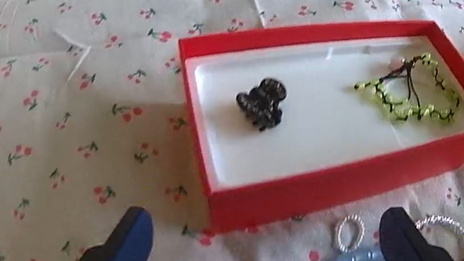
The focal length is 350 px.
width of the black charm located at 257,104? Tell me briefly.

Edge to edge, the black charm located at 257,104 spans 23mm.

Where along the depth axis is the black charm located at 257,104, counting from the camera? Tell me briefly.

The depth of the black charm located at 257,104 is 173mm.

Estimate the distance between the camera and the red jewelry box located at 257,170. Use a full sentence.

Measured from the camera, the red jewelry box located at 257,170 is 166mm away.

